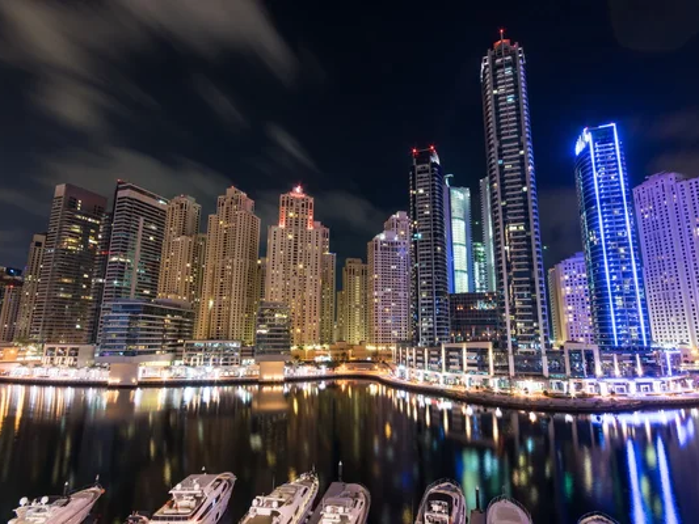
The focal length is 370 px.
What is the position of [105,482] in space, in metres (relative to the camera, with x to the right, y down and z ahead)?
(-24.30, 22.19, 37.55)

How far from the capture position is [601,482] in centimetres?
3724

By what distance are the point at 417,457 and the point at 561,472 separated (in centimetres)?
1576

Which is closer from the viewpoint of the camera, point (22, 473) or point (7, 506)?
point (7, 506)

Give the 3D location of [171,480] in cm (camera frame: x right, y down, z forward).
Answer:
(-1801, 2224, 3798)

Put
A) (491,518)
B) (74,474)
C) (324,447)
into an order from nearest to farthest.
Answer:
(491,518) < (74,474) < (324,447)

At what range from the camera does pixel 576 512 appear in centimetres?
3066

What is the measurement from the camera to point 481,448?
161 feet

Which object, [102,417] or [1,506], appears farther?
[102,417]

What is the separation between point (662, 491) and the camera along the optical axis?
3462 cm

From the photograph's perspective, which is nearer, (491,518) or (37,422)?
(491,518)

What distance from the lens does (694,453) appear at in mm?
45419

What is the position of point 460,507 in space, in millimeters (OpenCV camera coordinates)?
(8186, 18097, 27098)

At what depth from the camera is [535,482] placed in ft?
122

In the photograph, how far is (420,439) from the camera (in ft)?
177

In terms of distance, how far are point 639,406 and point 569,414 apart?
15.8 metres

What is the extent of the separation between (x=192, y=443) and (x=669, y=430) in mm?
71721

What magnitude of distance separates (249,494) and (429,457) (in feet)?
73.2

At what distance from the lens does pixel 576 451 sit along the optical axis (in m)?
47.4

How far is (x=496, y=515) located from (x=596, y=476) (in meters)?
22.1

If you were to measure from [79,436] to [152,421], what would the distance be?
12157 millimetres

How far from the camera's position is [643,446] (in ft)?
162

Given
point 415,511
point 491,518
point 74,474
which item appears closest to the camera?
point 491,518
